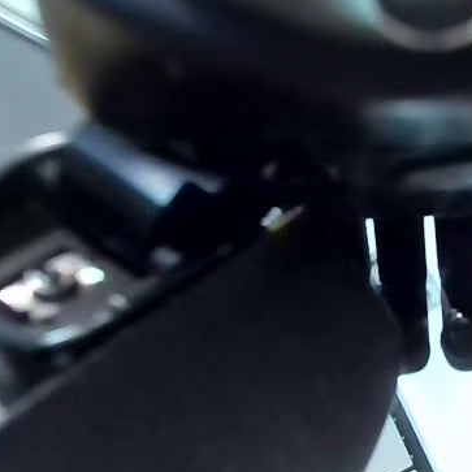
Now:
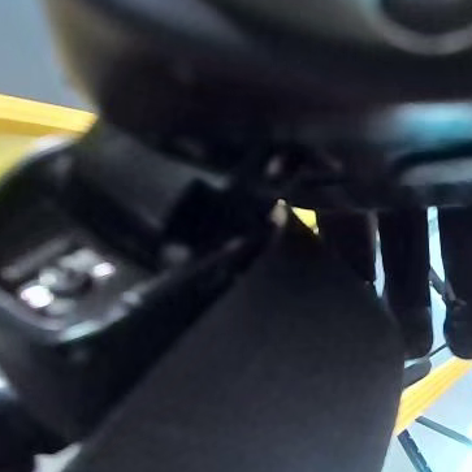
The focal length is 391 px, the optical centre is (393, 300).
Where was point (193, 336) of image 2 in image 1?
moved
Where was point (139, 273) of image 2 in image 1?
moved
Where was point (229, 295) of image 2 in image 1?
moved
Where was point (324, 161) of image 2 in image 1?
on the gripper
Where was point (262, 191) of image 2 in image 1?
on the gripper
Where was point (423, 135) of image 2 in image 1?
moved
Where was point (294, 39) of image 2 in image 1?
on the gripper
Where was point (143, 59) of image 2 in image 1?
on the gripper
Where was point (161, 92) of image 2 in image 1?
on the gripper
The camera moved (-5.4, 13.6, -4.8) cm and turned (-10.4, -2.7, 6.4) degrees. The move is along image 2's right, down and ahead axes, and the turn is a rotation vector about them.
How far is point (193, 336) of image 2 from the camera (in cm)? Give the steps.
Match in image 1: it moved, so can't triangulate
Estimated depth: about 5.2 cm
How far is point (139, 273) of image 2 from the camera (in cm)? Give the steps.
Match in image 1: it moved, so can't triangulate
Estimated depth: about 4.8 cm
